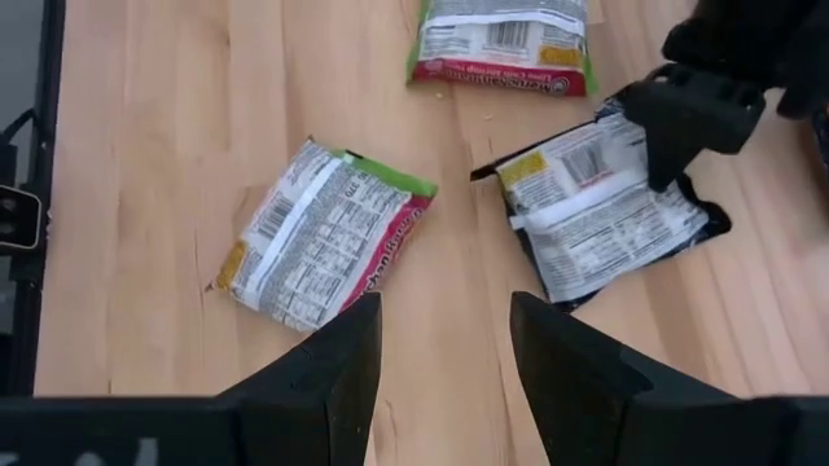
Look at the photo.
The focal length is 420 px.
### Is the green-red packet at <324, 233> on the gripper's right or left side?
left

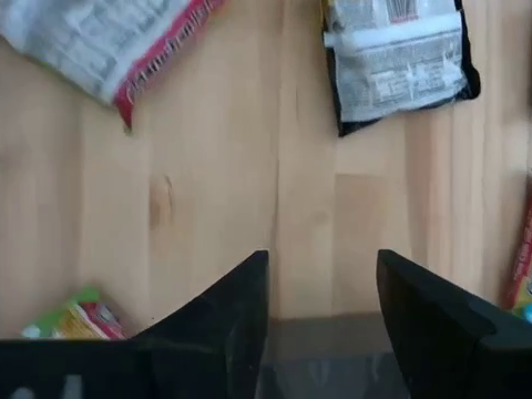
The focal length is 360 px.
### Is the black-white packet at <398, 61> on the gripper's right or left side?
right

